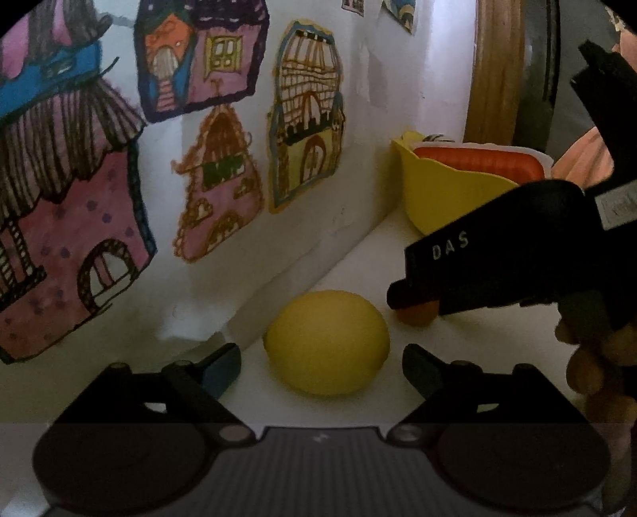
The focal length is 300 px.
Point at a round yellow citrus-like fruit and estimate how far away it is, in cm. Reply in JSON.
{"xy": [326, 343], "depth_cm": 12.8}
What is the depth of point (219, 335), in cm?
13.8
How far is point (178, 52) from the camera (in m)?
0.06
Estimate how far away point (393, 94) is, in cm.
26.4
